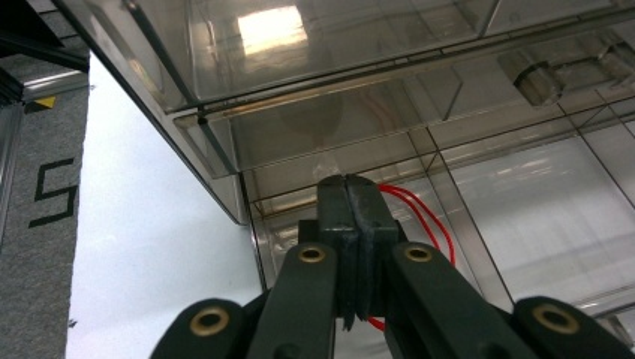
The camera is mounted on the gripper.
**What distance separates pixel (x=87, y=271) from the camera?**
Looks like 13.4 centimetres.

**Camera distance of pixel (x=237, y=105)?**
I'd estimate 8.0 centimetres.

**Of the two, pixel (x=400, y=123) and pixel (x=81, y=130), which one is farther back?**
Farther: pixel (x=81, y=130)

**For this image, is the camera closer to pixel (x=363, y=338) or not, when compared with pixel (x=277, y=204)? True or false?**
true

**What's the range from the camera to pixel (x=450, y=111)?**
It's roughly 10.5 centimetres from the lens.

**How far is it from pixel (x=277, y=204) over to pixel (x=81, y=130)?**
approx 107.5 centimetres

